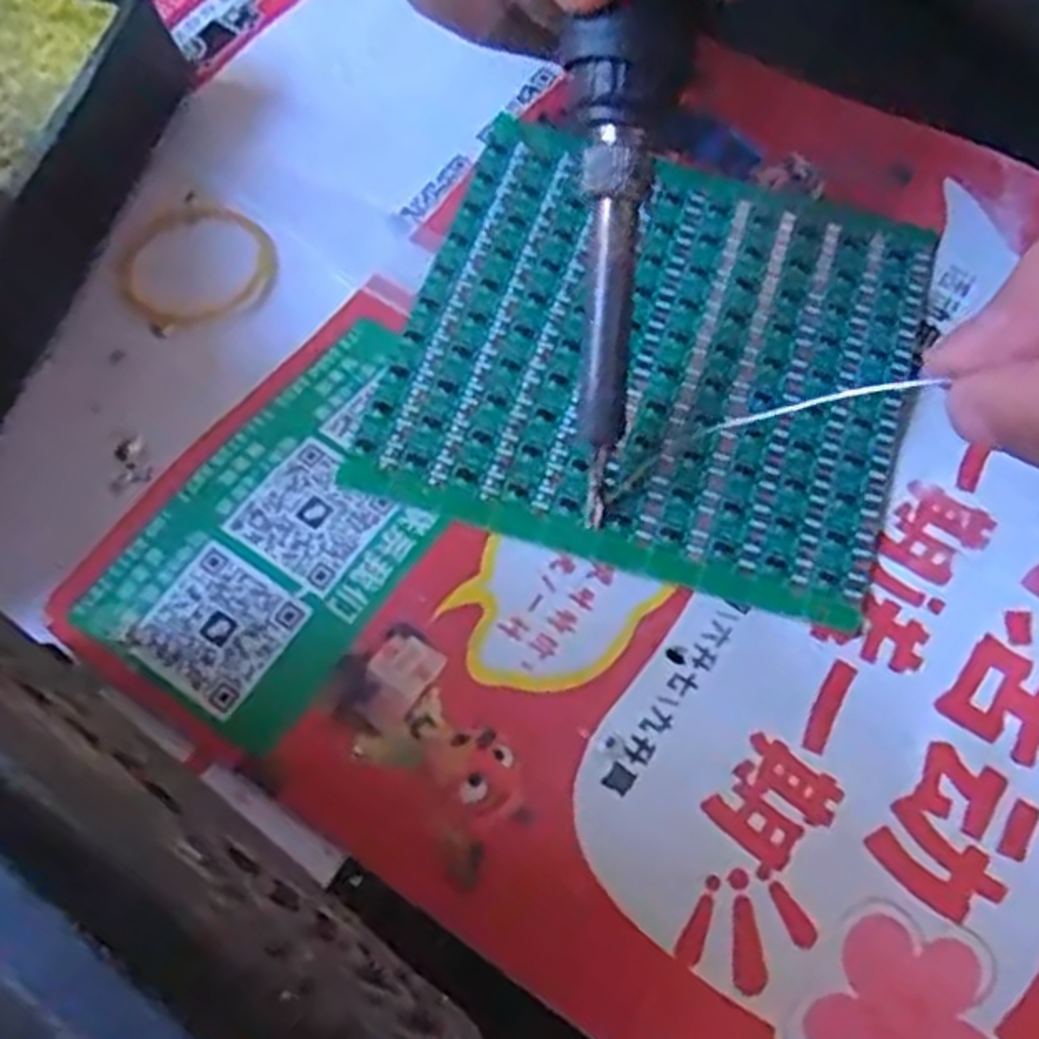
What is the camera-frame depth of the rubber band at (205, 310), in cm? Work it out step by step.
Opposite edges: (117, 267), (277, 267)
Actual span parallel to the image plane ≈ 3.4 cm
Apparent span = 277 − 117 = 160 px
Focal length ≈ 1040 px
Depth = focal length × actual span ÷ apparent span = 1040 × 3.4 ÷ 160 = 22.1 cm
